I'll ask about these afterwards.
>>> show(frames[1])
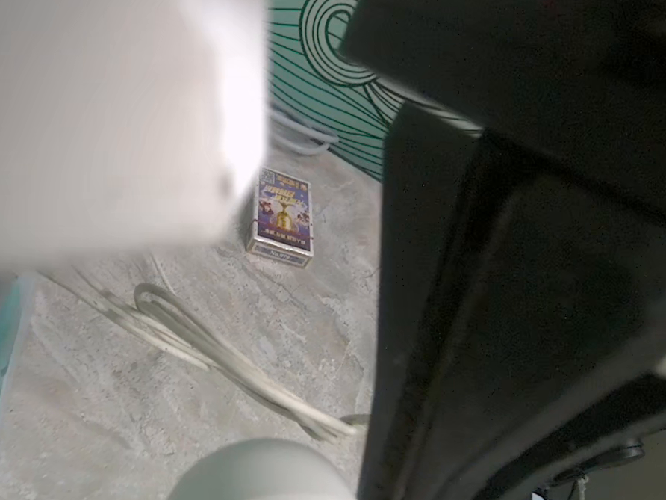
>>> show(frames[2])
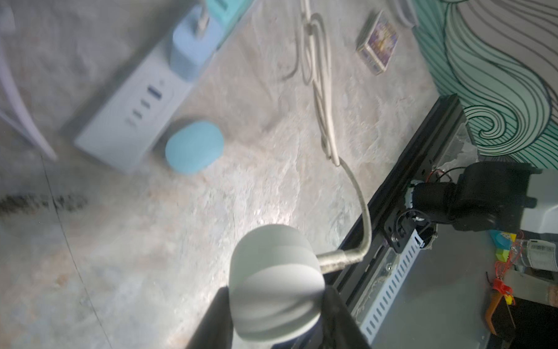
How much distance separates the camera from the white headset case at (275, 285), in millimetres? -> ~75 mm
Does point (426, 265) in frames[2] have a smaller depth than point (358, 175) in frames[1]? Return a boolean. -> true
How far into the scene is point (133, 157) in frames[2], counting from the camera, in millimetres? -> ~175 mm
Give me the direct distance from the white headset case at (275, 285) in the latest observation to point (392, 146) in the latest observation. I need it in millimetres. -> ~393 mm
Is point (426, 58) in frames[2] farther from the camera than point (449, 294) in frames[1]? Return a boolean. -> true
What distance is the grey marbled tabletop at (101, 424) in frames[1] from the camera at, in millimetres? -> ~304 mm
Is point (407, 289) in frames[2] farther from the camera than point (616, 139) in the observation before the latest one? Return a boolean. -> true
